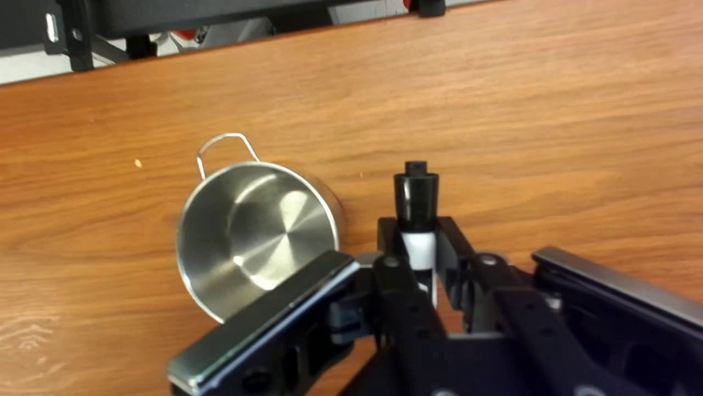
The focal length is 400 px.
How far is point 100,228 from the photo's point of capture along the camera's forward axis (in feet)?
1.05

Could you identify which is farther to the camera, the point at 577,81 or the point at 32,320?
the point at 32,320

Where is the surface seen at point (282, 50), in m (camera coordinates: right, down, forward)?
(-0.050, -0.109, 0.295)

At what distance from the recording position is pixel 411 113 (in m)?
0.29

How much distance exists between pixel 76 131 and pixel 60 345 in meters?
0.17

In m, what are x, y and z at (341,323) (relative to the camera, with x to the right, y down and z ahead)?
(-0.003, 0.036, 0.118)

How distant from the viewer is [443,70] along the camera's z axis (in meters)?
0.28

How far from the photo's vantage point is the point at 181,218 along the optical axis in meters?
0.24

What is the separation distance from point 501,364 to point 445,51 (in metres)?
0.24

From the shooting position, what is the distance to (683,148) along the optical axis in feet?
0.89

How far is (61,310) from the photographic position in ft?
1.07

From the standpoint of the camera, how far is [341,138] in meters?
0.29

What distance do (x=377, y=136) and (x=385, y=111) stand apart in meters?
0.02

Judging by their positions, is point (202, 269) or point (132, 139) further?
point (132, 139)

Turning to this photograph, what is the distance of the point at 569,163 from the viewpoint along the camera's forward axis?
0.28 meters

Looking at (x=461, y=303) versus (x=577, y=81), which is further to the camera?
(x=577, y=81)

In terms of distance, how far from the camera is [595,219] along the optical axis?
10.97 inches

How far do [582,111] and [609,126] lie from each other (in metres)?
0.02

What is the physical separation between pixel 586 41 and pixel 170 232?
33.0 cm

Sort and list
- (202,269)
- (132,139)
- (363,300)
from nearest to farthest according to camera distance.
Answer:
(363,300), (202,269), (132,139)

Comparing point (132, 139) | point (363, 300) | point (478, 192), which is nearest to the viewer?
point (363, 300)

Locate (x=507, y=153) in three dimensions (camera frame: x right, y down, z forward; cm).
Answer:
(10.9, -3.2, 28.2)

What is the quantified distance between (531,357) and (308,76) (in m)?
0.26
